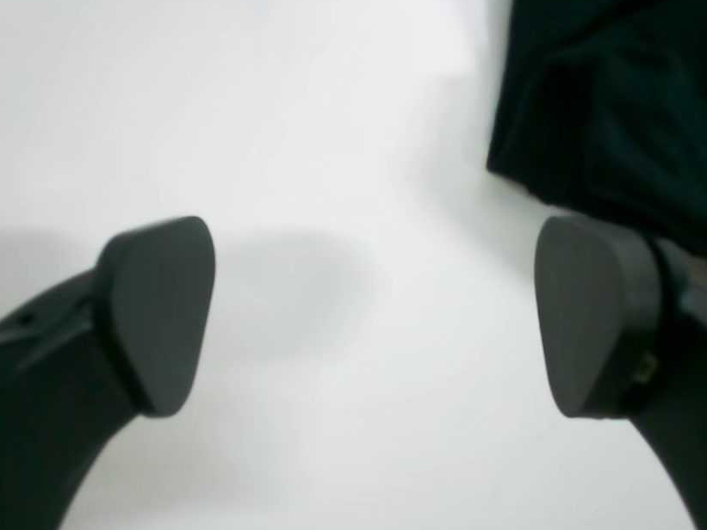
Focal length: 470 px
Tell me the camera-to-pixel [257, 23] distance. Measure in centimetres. 17.8 centimeters
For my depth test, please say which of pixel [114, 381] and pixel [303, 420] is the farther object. pixel [303, 420]
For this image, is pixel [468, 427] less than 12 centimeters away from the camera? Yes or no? no
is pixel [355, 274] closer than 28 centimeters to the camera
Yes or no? yes
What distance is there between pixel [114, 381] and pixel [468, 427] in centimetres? 12.2 centimeters
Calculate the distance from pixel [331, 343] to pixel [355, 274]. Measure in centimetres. 2.6 centimeters
